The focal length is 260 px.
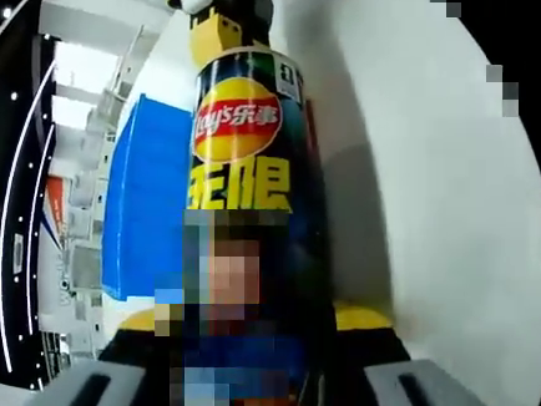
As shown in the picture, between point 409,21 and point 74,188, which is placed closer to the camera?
point 409,21

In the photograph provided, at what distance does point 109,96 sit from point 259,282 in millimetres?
2958

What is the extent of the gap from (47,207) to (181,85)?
7070 millimetres

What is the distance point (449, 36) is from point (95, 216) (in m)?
2.56

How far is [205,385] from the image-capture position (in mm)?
76

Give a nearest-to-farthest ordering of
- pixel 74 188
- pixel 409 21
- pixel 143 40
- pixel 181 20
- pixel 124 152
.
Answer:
1. pixel 409 21
2. pixel 124 152
3. pixel 181 20
4. pixel 74 188
5. pixel 143 40

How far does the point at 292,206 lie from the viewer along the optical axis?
0.333ft

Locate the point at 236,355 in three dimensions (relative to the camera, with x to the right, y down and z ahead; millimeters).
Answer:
(-11, 55, 82)

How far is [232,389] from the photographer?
7.6 cm

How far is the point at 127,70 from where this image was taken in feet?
7.94

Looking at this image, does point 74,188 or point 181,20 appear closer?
point 181,20

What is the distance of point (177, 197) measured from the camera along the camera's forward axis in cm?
25.7

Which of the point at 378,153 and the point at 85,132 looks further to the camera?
the point at 85,132

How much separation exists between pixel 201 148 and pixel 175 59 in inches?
18.59

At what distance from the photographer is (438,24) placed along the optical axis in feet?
0.30

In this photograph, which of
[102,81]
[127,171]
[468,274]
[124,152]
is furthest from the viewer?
[102,81]

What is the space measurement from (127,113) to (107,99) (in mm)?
1891

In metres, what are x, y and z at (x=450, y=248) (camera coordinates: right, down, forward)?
(0.074, 0.020, 0.089)

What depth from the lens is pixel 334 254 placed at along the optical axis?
5.27 inches

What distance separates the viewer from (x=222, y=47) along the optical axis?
0.12 m

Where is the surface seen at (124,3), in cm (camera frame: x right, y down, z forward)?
(-229.0, -311.5, 274.0)

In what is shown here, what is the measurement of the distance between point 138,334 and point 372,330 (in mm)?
82

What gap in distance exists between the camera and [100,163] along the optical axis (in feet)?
6.98
